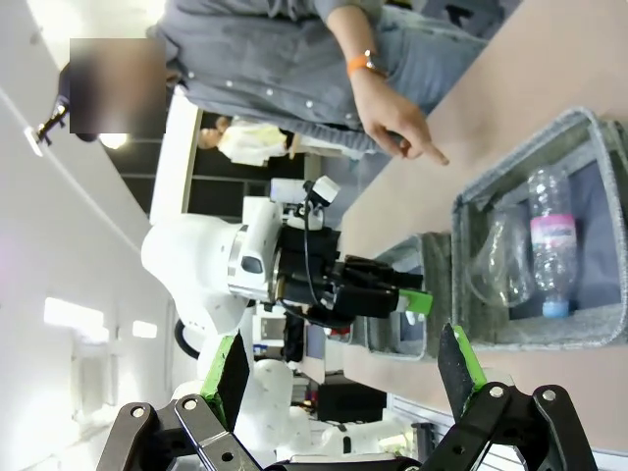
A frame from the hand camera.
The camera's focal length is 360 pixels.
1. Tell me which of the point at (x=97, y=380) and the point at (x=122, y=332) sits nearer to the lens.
the point at (x=97, y=380)
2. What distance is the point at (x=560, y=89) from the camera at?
approximately 1.1ft
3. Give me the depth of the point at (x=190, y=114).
approximately 19.7ft
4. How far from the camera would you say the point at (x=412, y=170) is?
approximately 2.6ft
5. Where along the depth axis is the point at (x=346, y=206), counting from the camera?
approximately 14.4ft
